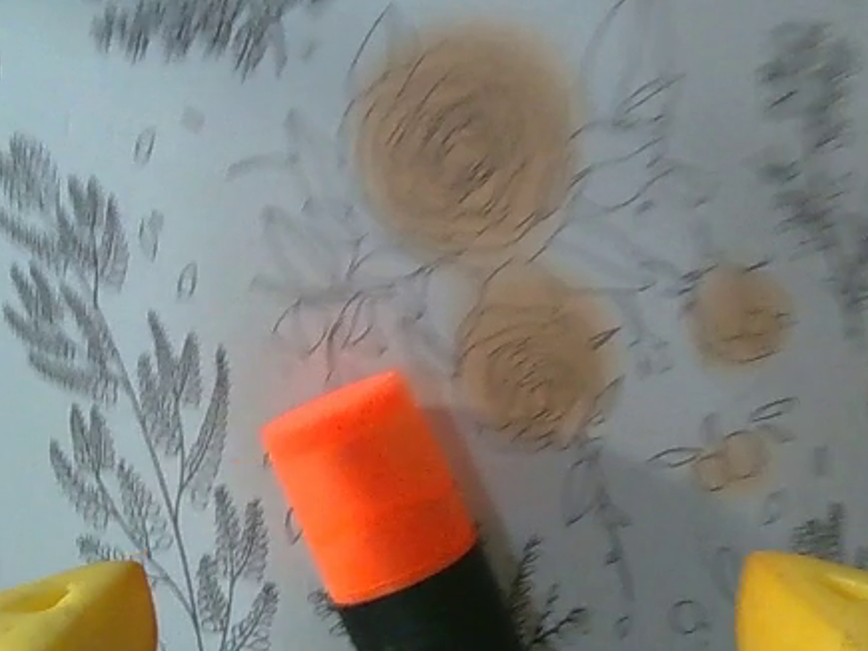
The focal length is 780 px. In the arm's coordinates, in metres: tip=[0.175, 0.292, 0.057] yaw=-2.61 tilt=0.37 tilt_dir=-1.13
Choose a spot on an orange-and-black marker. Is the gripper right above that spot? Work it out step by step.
Orange-and-black marker: pixel (394, 570)
Going straight down, the gripper lands at: (436, 503)
Offset right in the image ≈ -0.007 m
Offset up in the image ≈ -0.011 m
Image right, in the arm's axes = (cos(yaw), sin(yaw)) = (cos(-2.61), sin(-2.61)) = (-0.862, -0.507)
Image up, in the arm's axes = (-sin(yaw), cos(yaw)) = (0.507, -0.862)
Move = offset right × image right + offset up × image up = -0.007 × (-0.862, -0.507) + (-0.011) × (0.507, -0.862) = (0.000, 0.013) m
Goal = tip + move = (0.175, 0.292) + (0.000, 0.013) = (0.175, 0.305) m
Distance to move = √(0.000² + 0.013²) = 0.013 m
Lined up (within 0.02 m)? 0.013 < 0.02, so yes
